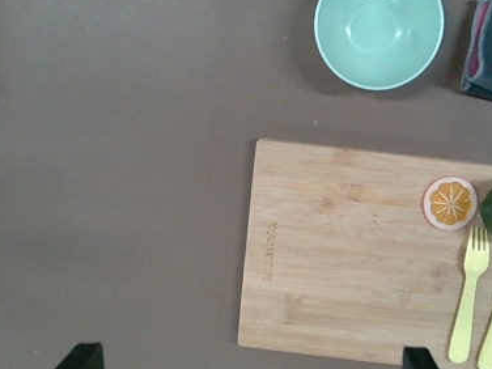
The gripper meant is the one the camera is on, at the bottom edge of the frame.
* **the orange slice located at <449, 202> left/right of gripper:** right
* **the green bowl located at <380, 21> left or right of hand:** right
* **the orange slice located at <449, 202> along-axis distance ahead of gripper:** 36.8 cm
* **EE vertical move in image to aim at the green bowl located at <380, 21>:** up
